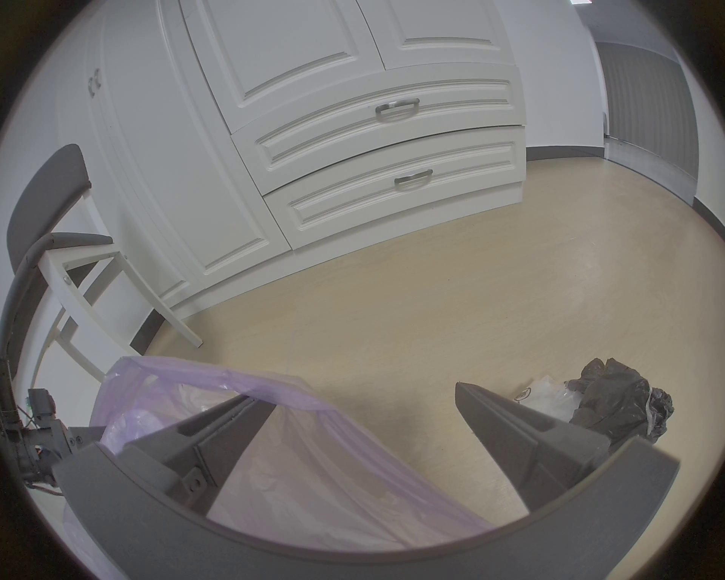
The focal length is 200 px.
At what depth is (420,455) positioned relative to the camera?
19.4 centimetres

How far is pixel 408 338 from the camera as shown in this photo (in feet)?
1.084

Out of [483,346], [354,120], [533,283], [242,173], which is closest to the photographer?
[483,346]

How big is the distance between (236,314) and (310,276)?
0.289m

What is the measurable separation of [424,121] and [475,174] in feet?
0.711

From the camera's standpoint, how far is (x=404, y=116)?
14.41 inches

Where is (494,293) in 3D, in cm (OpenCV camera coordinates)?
(25.1, 0.5, 33.1)

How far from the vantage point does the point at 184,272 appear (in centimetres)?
56.2

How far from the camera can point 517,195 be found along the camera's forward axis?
52.0 cm

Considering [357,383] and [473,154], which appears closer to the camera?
[357,383]

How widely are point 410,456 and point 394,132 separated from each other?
2.036 feet

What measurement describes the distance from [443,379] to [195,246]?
2.511 ft

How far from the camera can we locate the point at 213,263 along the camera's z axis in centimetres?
56.6

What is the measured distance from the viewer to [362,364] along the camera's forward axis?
0.321 metres

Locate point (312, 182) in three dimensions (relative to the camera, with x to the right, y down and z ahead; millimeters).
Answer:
(-131, -277, 457)

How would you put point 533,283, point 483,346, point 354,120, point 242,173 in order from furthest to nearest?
point 242,173, point 354,120, point 533,283, point 483,346

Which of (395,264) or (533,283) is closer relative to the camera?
(533,283)

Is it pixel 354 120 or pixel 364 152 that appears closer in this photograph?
pixel 354 120

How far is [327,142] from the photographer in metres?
0.395

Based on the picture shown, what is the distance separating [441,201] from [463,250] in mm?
183

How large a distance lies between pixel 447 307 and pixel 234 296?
73.1cm

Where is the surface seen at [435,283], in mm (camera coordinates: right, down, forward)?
(156, -16, 404)

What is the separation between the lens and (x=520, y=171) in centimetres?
45.7
